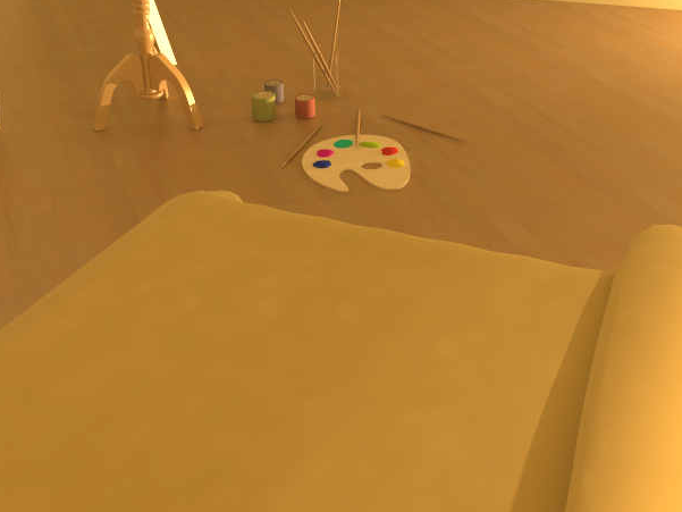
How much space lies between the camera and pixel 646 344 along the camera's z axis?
113 centimetres

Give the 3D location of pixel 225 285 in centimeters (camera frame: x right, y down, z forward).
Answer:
(-16, 4, 137)

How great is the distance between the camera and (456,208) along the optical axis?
98.3 inches

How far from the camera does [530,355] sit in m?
1.23

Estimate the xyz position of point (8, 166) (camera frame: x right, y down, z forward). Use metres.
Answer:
(-0.94, -0.25, 2.77)

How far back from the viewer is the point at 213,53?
3.61m

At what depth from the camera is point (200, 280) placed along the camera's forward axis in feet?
4.53

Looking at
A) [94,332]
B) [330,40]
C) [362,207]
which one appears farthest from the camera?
[330,40]

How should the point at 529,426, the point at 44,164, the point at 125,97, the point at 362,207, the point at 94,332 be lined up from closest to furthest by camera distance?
the point at 529,426 < the point at 94,332 < the point at 362,207 < the point at 44,164 < the point at 125,97

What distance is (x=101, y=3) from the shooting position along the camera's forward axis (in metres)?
4.27

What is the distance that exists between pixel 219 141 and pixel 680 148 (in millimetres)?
1266

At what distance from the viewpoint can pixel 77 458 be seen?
41.9 inches

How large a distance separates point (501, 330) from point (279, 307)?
282 millimetres

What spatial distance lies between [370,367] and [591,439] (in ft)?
0.96

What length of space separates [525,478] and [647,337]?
22 cm

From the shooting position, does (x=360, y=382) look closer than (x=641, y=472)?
No

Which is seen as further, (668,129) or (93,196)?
(668,129)

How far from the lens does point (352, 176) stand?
2.67 metres

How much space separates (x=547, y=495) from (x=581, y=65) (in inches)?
102

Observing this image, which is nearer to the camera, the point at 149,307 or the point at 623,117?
the point at 149,307

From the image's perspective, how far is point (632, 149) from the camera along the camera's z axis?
2785 mm

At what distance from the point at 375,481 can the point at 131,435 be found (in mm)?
271

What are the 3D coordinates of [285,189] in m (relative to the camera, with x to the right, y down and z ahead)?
(-0.14, -0.17, 2.61)
